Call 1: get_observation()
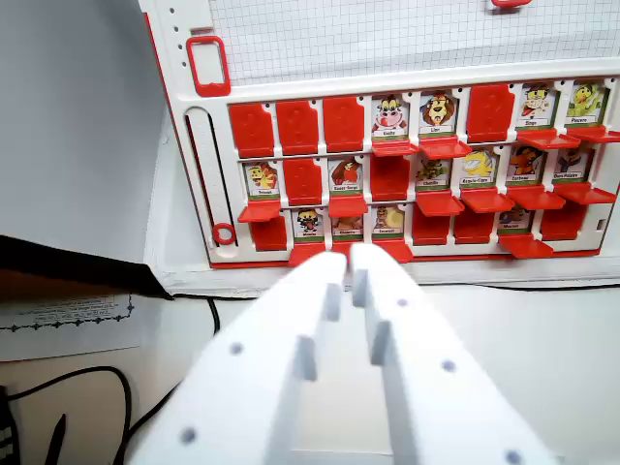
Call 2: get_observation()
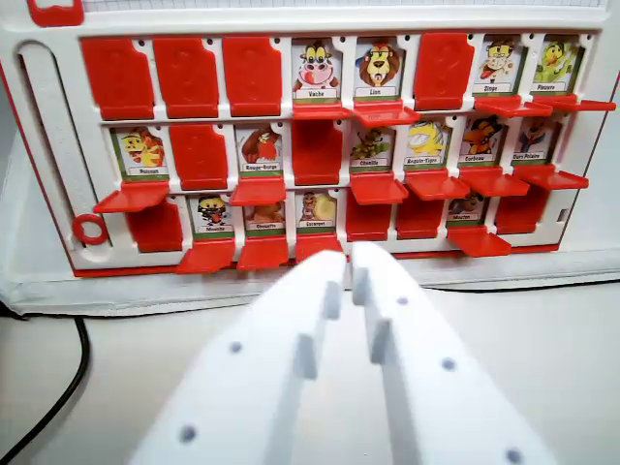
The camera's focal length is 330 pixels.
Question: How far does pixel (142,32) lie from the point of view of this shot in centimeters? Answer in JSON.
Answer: {"answer_cm": 15.6}

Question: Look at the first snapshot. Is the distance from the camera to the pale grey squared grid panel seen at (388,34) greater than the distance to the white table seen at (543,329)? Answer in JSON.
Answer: {"answer": false}

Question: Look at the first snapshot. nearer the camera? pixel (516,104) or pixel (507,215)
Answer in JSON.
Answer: {"answer": "pixel (516,104)"}

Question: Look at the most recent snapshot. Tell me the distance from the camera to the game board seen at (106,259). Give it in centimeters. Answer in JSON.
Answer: {"answer_cm": 20.7}

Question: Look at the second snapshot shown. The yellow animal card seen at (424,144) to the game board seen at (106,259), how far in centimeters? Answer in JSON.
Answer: {"answer_cm": 20.4}

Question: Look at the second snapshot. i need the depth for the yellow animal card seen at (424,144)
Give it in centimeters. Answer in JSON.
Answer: {"answer_cm": 19.6}

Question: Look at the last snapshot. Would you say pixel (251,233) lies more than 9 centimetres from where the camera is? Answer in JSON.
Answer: {"answer": true}

